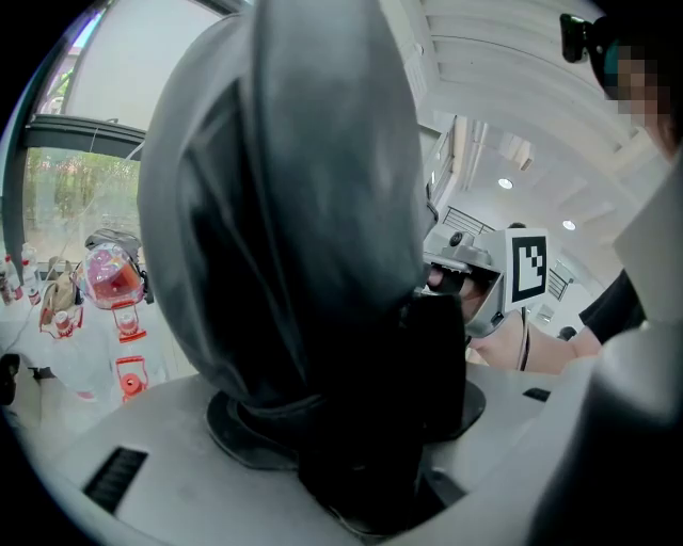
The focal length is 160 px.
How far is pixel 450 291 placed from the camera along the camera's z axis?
120 millimetres

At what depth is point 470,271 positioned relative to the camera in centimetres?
10.8

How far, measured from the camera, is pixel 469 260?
0.110 m

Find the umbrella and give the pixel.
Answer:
(287, 213)

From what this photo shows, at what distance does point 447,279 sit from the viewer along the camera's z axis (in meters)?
0.122
